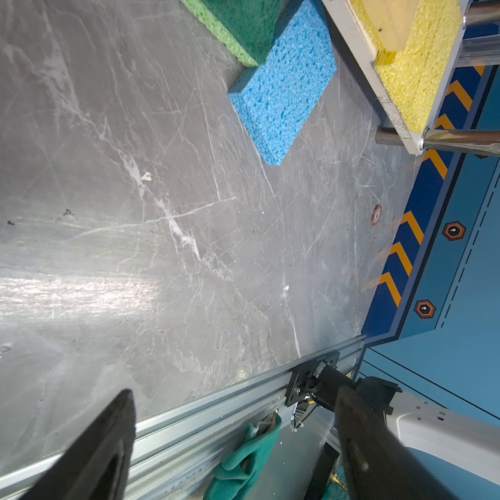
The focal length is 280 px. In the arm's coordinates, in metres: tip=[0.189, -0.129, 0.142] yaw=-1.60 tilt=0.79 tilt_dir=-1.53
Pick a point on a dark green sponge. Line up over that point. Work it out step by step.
Dark green sponge: pixel (242, 21)
Spot straight below the gripper: (85, 266)
Gap right in the picture ~ 0.119 m
Gap up in the picture ~ 0.137 m
Picture right, in the arm's axes = (cos(yaw), sin(yaw)) = (cos(-1.60), sin(-1.60)) = (-0.029, -1.000)
Picture up, in the arm's axes = (-sin(yaw), cos(yaw)) = (1.000, -0.029)
Move = gap right * picture right + gap up * picture up = 0.119 * (-0.029, -1.000) + 0.137 * (1.000, -0.029) = (0.134, -0.123) m
Goal = tip + move = (0.189, -0.129) + (0.134, -0.123) = (0.323, -0.252) m
Distance to move = sqrt(0.134**2 + (-0.123)**2) = 0.182 m
Lined up before moving (within 0.02 m)? 0.182 >= 0.02, so no
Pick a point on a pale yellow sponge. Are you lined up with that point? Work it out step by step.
Pale yellow sponge: pixel (411, 70)
Spot straight below the gripper: (85, 266)
Gap right in the picture ~ 0.285 m
Gap up in the picture ~ 0.118 m
Picture right, in the arm's axes = (cos(yaw), sin(yaw)) = (cos(-1.60), sin(-1.60)) = (-0.029, -1.000)
Picture up, in the arm's axes = (-sin(yaw), cos(yaw)) = (1.000, -0.029)
Move = gap right * picture right + gap up * picture up = 0.285 * (-0.029, -1.000) + 0.118 * (1.000, -0.029) = (0.110, -0.288) m
Goal = tip + move = (0.189, -0.129) + (0.110, -0.288) = (0.299, -0.417) m
Distance to move = sqrt(0.110**2 + (-0.288)**2) = 0.308 m
Lined up (within 0.02 m)? 0.308 >= 0.02, so no
